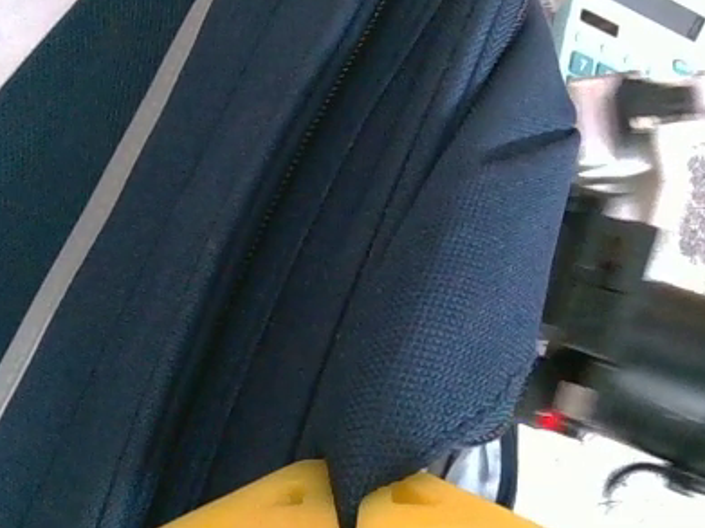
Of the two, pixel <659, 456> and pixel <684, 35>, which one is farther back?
pixel <684, 35>

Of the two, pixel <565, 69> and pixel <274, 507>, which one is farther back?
pixel <565, 69>

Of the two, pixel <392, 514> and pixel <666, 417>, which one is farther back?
pixel <666, 417>

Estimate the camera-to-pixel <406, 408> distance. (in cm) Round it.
about 8 cm

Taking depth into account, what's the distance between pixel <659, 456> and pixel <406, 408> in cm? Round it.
about 18 cm

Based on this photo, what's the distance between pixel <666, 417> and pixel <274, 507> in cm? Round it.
about 17 cm

